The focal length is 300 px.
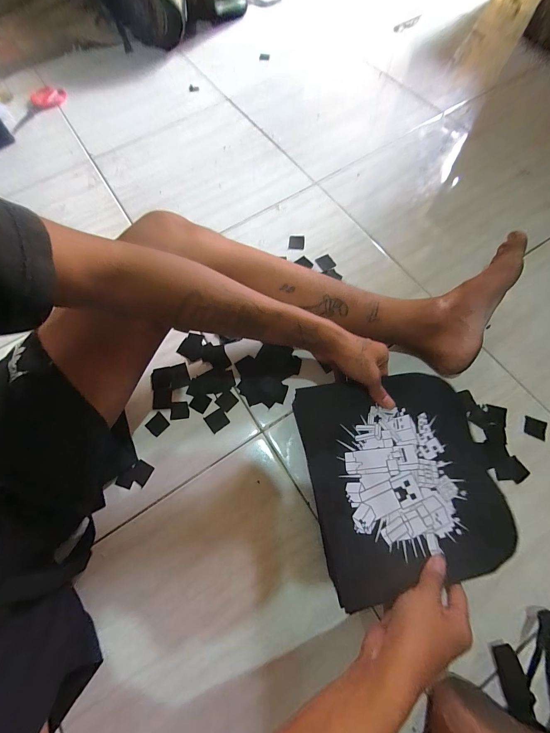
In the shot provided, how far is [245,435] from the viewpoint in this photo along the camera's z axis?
19.23 inches

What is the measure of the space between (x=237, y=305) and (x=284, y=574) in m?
0.372

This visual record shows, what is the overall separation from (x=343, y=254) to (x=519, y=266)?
0.291m

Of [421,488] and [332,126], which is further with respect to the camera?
[332,126]

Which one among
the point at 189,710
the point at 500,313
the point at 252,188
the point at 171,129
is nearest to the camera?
the point at 189,710

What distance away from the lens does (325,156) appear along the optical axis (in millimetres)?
768

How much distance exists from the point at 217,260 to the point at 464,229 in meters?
0.560

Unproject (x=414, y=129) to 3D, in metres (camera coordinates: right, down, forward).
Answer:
(0.369, -0.633, 0.774)

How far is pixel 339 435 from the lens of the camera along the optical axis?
41.4 cm

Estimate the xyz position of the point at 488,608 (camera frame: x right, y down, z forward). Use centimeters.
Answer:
(27.6, 31.3, 40.7)

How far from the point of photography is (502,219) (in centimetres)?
64.4

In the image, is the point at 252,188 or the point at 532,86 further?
the point at 532,86

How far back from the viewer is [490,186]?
26.66 inches

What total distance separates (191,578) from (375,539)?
10.21 inches

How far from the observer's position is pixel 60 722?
14.80 inches

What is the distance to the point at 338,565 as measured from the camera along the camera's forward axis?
368 mm

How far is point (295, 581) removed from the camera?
0.420 m

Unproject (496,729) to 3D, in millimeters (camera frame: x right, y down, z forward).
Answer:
(236, 386, 340)

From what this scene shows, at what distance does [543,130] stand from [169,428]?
44.68 inches

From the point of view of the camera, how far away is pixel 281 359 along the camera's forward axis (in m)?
0.527

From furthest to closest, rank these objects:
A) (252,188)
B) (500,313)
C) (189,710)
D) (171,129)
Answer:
(171,129), (252,188), (500,313), (189,710)

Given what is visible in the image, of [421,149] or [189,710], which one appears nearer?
[189,710]

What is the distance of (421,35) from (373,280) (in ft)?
3.484
